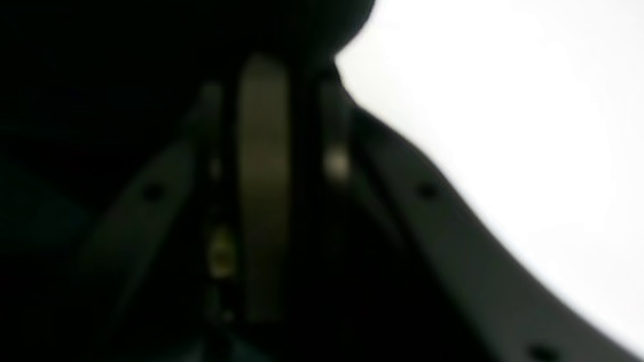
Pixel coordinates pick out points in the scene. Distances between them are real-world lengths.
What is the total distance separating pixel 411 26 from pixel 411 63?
1.1cm

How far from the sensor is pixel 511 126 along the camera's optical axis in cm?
20.8

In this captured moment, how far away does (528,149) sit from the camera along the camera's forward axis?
0.210 m

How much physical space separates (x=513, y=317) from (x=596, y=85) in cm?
17.4

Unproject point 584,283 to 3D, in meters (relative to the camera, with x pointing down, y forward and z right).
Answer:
(0.035, 0.224, 0.090)

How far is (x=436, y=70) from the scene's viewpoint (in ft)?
0.652

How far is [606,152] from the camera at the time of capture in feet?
0.715

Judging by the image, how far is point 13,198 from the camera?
13.9cm

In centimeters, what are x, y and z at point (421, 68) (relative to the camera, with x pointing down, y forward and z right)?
(-3.6, 19.7, 3.1)

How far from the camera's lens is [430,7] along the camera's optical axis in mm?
195

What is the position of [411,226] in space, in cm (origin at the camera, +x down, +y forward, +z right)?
(0.5, 7.5, 1.0)

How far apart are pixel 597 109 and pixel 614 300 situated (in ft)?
0.222

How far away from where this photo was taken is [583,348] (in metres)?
0.058

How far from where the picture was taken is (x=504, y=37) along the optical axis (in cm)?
20.2

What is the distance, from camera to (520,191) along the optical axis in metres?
0.212
